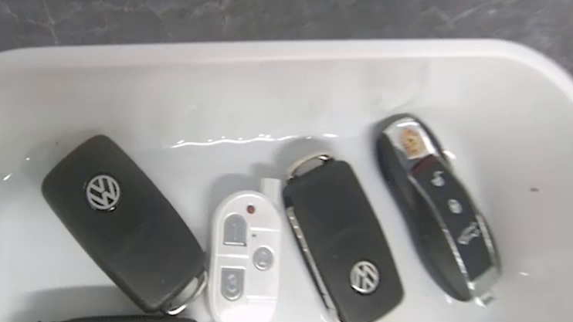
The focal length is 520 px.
Planning a pinch grasp on the car key at pixel (103, 196): how wide is it?
A: 6 centimetres B: 11 centimetres C: 19 centimetres D: 3 centimetres

D

I need the length of the car key at pixel (103, 196).
A: 14 centimetres B: 7 centimetres

B

Need depth of the white fob at pixel (246, 257) from the camera.
A: 20 centimetres B: 43 centimetres

A

